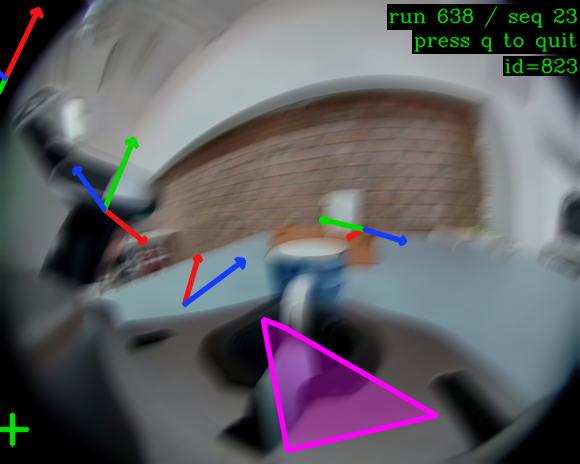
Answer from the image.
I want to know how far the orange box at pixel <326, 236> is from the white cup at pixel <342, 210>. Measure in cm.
6.4
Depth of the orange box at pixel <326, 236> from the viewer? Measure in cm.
28.4
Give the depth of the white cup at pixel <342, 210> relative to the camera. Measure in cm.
27.3
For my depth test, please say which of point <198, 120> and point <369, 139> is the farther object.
point <198, 120>
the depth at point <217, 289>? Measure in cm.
22.6
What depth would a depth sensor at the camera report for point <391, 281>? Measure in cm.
20.6
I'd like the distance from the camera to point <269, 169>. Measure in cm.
69.1
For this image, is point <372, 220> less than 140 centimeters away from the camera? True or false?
true
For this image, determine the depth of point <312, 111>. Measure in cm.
55.2
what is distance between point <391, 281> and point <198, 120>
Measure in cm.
125.6
